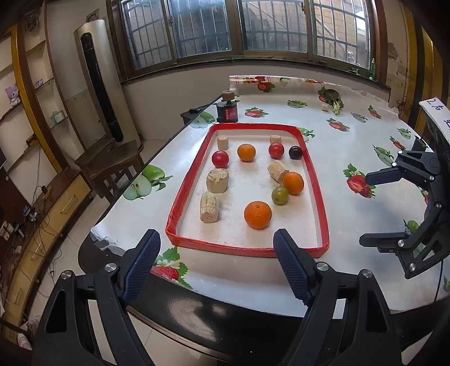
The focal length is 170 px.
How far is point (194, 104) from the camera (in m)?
1.586
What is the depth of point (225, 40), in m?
1.200
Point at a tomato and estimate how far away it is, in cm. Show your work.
Location: (221, 159)
Edges: (211, 159), (229, 159)
Span in the image = 229 - 211 = 18 px
Actual span ≈ 3.2 cm
Depth = focal length * actual span / span in the image = 170 * 3.2 / 18 = 30.2 cm
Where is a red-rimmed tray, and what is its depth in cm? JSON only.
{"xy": [303, 216], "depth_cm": 22.5}
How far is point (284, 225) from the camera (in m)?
0.220
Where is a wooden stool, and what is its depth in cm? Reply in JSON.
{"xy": [116, 160], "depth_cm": 97.3}
